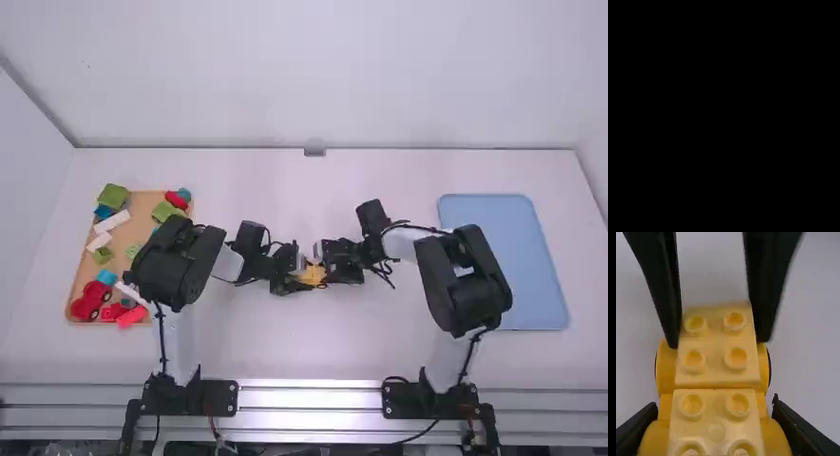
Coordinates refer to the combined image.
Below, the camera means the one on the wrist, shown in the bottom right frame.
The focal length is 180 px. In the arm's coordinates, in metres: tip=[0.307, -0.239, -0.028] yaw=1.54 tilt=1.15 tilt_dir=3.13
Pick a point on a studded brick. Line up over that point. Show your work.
Studded brick: at (718, 344)
Spot straight below the gripper: (715, 411)
Error right in the picture ≈ 0.003 m
Error up in the picture ≈ 0.015 m
Picture right, in the arm's axes = (cos(yaw), sin(yaw)) = (cos(1.54), sin(1.54)) = (0.031, 1.000)
Picture up, in the arm's axes = (-sin(yaw), cos(yaw)) = (-1.000, 0.031)
Move = error right * picture right + error up * picture up = 0.003 * (0.031, 1.000) + 0.015 * (-1.000, 0.031) = (-0.015, 0.003) m
Target = tip + move = (0.307, -0.239) + (-0.015, 0.003) = (0.292, -0.236) m
Distance to move = sqrt((-0.015)^2 + 0.003^2) = 0.015 m
Lined up to begin with (within 0.02 m)? 0.015 < 0.02, so yes
